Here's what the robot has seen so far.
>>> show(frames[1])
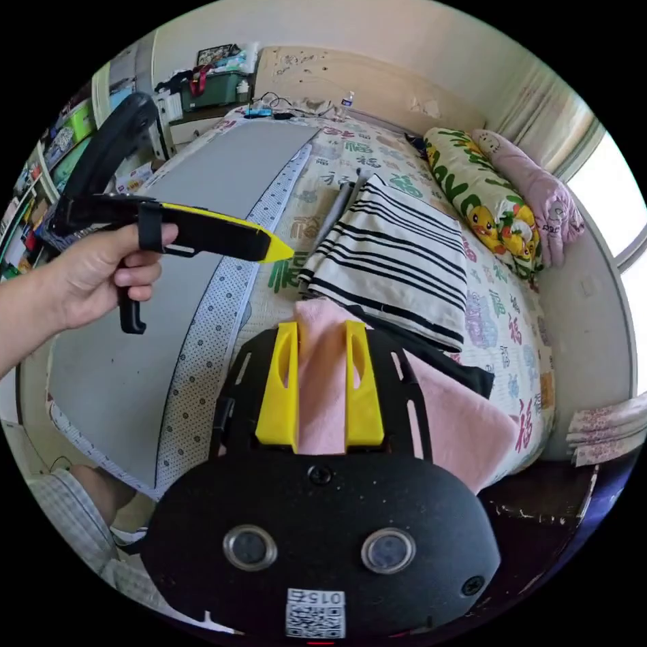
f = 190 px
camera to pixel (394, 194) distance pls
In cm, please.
approximately 53.3 centimeters
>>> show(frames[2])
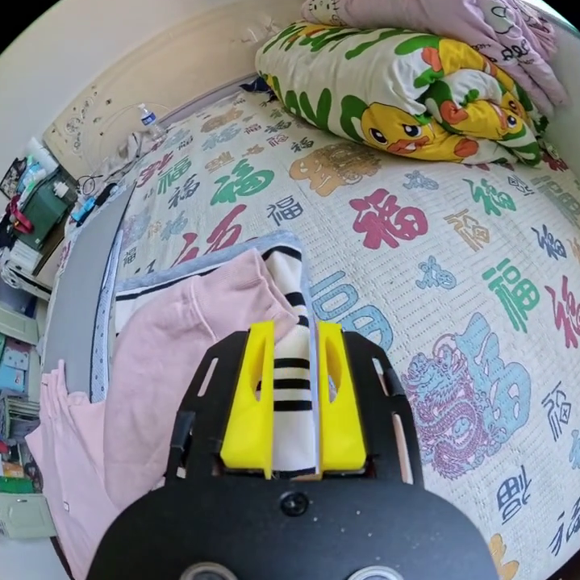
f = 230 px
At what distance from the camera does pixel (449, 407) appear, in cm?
approximately 25.7 centimeters
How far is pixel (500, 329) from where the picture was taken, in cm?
approximately 28.4 centimeters
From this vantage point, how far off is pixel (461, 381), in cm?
approximately 26.9 centimeters
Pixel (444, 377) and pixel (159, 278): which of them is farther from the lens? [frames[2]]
pixel (159, 278)
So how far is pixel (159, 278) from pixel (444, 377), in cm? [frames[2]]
approximately 49.8 centimeters
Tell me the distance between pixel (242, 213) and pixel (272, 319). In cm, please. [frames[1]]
approximately 37.2 centimeters
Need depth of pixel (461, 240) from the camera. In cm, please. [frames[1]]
approximately 48.1 centimeters
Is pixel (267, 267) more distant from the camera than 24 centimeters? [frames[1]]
yep
